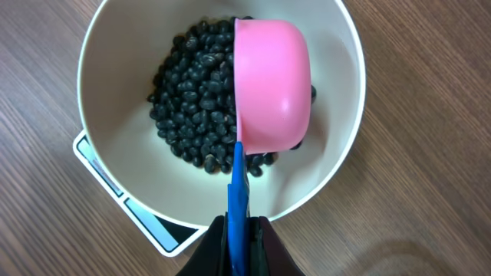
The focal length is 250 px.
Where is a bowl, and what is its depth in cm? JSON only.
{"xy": [135, 26], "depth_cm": 16.9}
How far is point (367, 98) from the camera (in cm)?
23.4
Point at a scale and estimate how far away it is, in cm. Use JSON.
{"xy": [171, 237], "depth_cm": 23.6}
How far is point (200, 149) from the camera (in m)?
0.200
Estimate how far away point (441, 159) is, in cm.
23.1
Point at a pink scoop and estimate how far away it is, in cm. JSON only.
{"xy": [271, 64], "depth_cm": 12.1}
